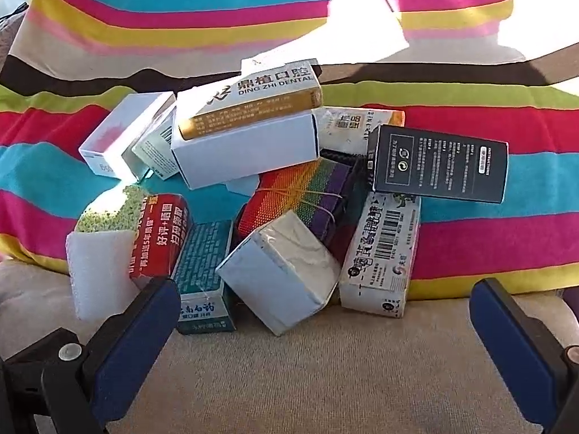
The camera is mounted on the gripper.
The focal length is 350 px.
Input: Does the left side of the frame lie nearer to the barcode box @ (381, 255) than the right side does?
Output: no
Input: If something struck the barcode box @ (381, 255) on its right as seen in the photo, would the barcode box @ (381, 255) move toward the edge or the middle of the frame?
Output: the middle
